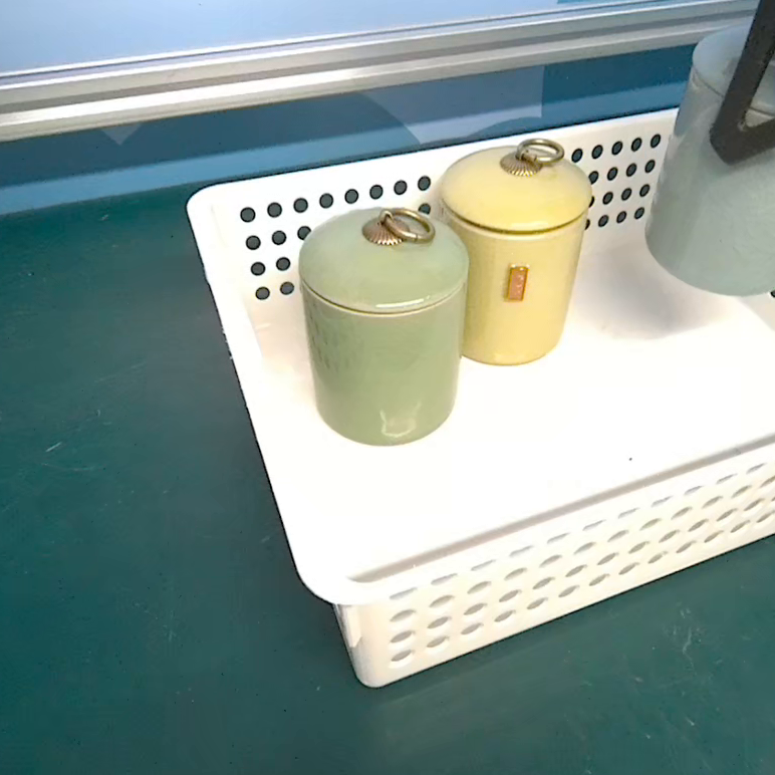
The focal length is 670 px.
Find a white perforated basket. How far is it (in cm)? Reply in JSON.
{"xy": [633, 556], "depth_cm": 27.3}
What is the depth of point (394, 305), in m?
0.29
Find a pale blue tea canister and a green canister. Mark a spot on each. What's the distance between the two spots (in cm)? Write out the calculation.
Pale blue tea canister: pixel (740, 212), depth ≈ 29.6 cm
Green canister: pixel (385, 328), depth ≈ 29.7 cm
Gap in the image plane ≈ 16.3 cm
Depth gap = 29.7 - 29.6 = 0.1 cm
Straight-line distance = √(gap in the image plane² + depth gap²) = √(16.3² + 0.1²) = 16.3 cm
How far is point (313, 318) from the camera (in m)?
0.31
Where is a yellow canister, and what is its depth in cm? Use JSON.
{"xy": [517, 263], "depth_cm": 34.3}
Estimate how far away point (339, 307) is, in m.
0.29
